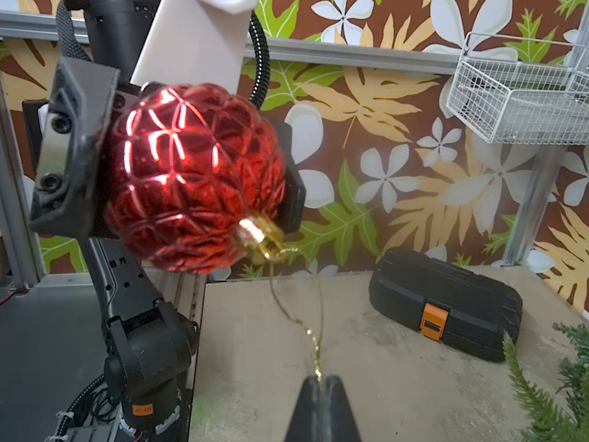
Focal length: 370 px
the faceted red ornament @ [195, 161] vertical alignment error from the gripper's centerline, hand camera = 5.1cm up
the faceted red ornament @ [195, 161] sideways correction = 3.3cm left
